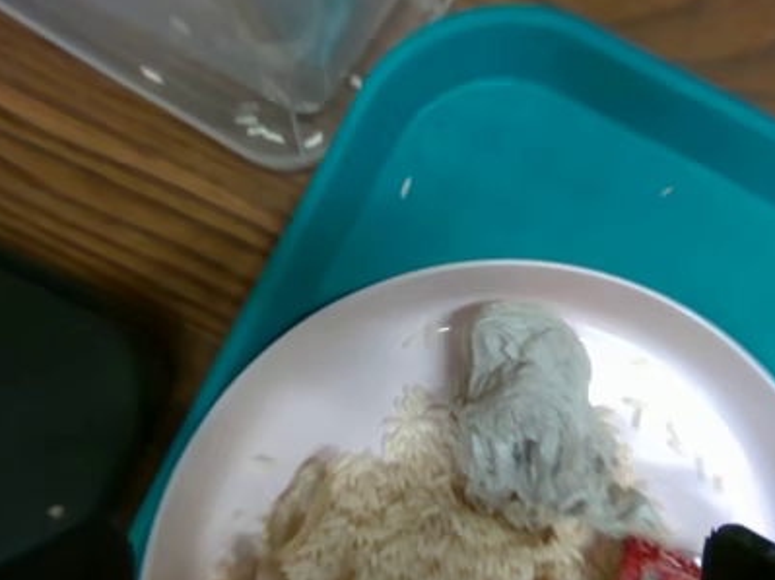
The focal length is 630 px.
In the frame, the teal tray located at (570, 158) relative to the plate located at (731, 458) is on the left.
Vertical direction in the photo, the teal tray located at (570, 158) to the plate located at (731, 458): down.
